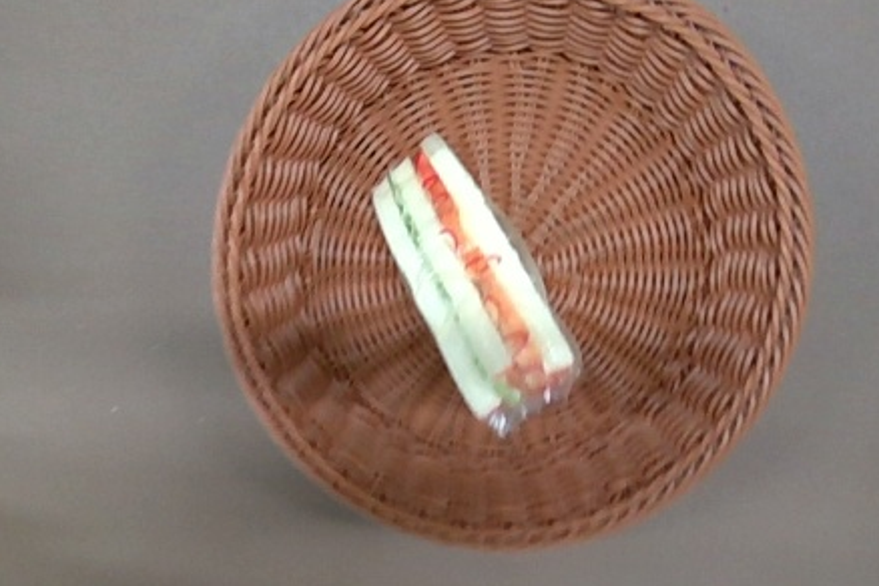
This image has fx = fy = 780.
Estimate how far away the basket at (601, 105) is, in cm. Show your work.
Physical size ≈ 28.9 cm
Opposite edges: (225, 176), (799, 319)
Apparent size = sqrt((799 - 225)^2 + (319 - 176)^2) = 592 px
Distance from the camera = focal length * physical size / apparent size = 780 * 28.9 / 592 = 38.1 cm
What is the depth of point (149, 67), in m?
0.417
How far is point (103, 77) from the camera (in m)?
0.419
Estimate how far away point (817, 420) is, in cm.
45.3
